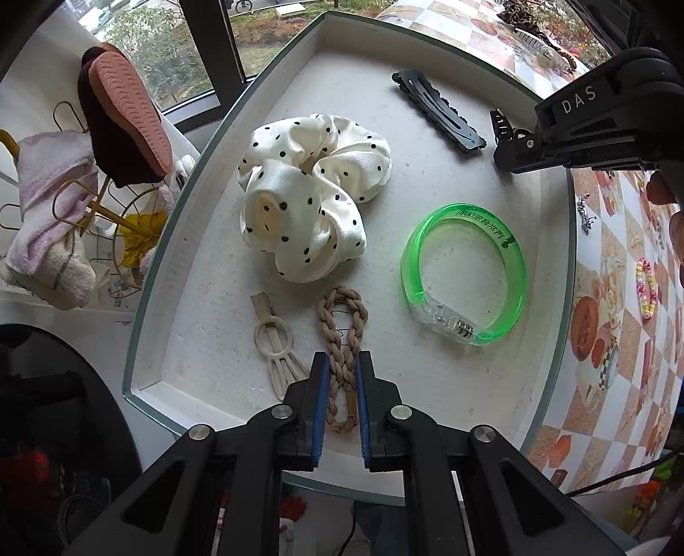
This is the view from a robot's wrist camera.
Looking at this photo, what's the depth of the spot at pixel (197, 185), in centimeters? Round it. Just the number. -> 11
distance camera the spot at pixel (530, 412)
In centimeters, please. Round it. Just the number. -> 11
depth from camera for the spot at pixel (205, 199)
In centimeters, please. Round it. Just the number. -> 13
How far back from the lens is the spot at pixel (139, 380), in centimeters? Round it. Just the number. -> 10
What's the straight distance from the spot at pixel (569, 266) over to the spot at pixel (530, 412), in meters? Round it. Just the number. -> 0.09
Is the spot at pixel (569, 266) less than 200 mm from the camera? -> yes
